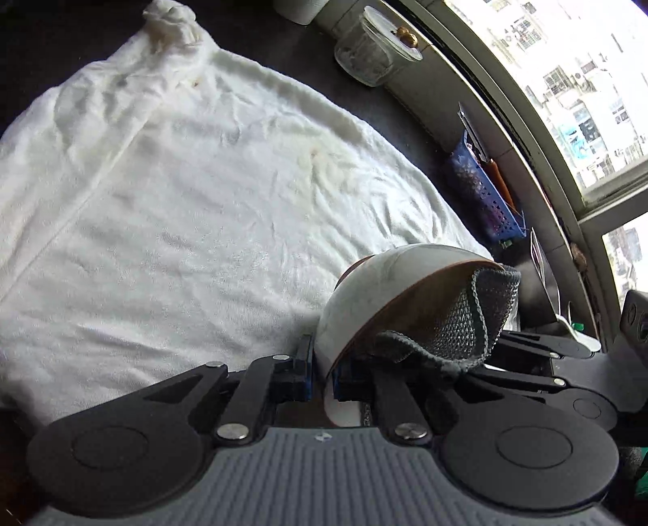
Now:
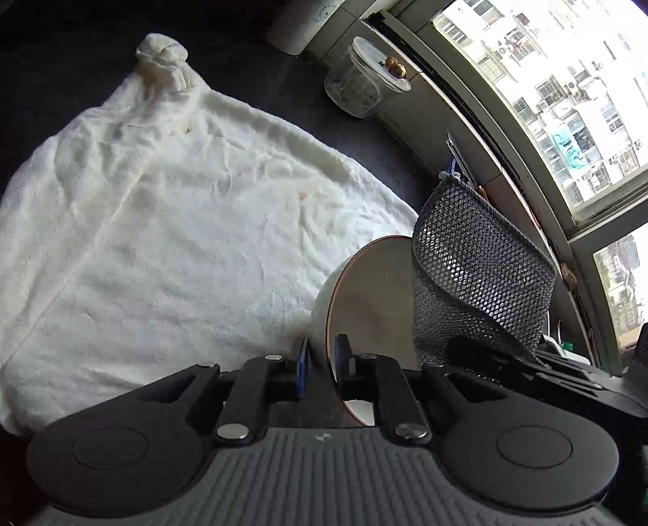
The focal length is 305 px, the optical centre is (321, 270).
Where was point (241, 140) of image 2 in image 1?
[250, 96]
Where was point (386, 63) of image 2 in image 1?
[398, 33]
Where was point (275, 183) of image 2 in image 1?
[286, 139]
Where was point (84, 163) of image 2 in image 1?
[85, 110]
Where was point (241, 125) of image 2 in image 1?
[251, 82]
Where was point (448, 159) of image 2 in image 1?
[460, 130]
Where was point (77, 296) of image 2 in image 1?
[69, 244]
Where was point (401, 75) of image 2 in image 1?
[413, 44]
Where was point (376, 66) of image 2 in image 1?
[388, 33]
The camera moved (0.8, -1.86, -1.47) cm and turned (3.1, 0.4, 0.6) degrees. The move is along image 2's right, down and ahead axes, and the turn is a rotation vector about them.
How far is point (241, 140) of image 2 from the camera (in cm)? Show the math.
Same point in image 1: (250, 96)
Lens distortion: too large to triangulate
Estimated depth ≈ 23.4 cm
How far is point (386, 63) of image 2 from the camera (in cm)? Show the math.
Same point in image 1: (398, 33)
Lens distortion: too large to triangulate
Estimated depth ≈ 32.7 cm
